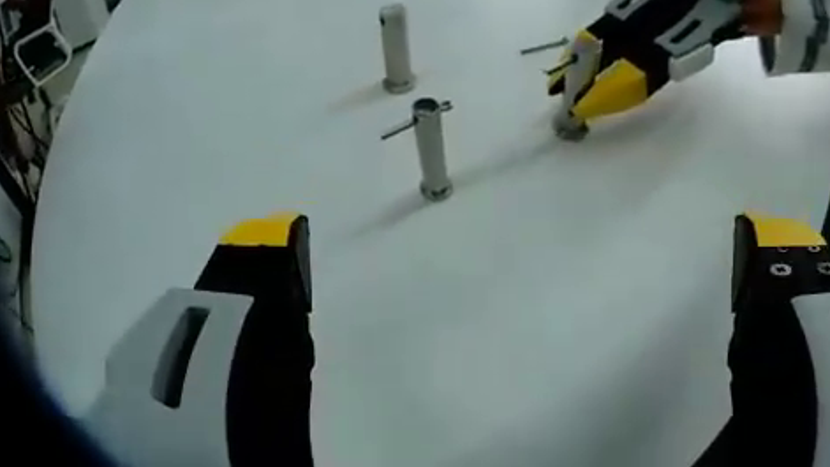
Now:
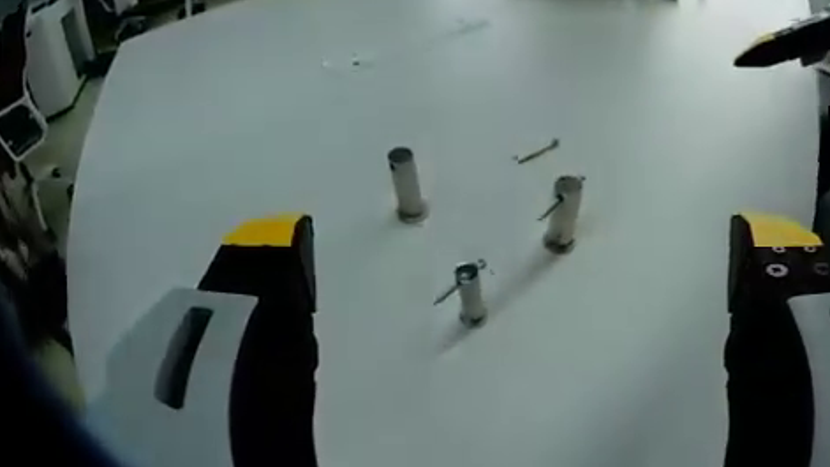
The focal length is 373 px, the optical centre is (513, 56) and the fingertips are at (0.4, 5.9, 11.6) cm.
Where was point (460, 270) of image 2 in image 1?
[419, 105]
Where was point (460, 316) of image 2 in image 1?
[421, 187]
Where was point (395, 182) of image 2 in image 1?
[384, 44]
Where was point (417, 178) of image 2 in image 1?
[407, 46]
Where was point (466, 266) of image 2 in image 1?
[426, 101]
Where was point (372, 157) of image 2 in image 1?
[372, 40]
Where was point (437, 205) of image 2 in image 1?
[427, 81]
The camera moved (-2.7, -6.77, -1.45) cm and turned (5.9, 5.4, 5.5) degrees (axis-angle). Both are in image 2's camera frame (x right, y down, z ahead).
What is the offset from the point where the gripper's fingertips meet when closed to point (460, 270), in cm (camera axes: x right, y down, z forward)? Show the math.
In image 1: (419, 105)
Lens distortion: too large to triangulate
Depth by eye: about 17.2 cm
Right of the camera: about -2.8 cm
Down from the camera: about 11.3 cm
From the fingertips = (right, down, depth) - fingertips = (-2.8, 11.3, 17.2) - (0.4, 5.9, 11.6) = (-3.2, 5.4, 5.6) cm
Between the fingers? no
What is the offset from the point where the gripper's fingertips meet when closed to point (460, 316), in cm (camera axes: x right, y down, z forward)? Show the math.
In image 1: (421, 187)
Lens distortion: too large to triangulate
Depth by eye: about 19.7 cm
Right of the camera: about -3.4 cm
Down from the camera: about 16.8 cm
From the fingertips = (right, down, depth) - fingertips = (-3.4, 16.8, 19.7) - (0.4, 5.9, 11.6) = (-3.8, 10.9, 8.1) cm
Between the fingers? no
